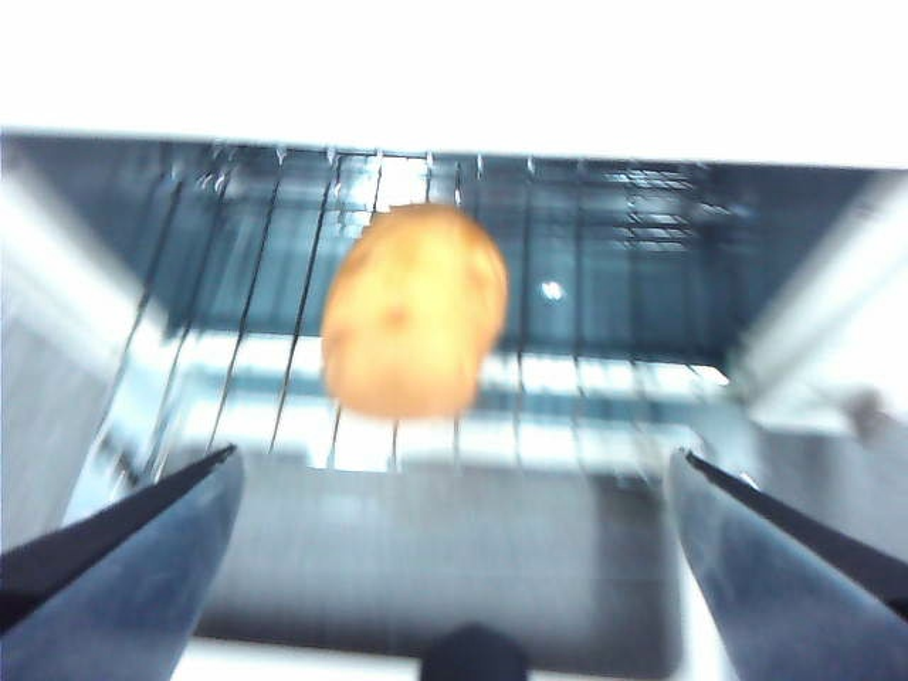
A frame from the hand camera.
Q: Say whether the potato is less than 0.2m from the pincer tips. (yes/no)
A: Yes
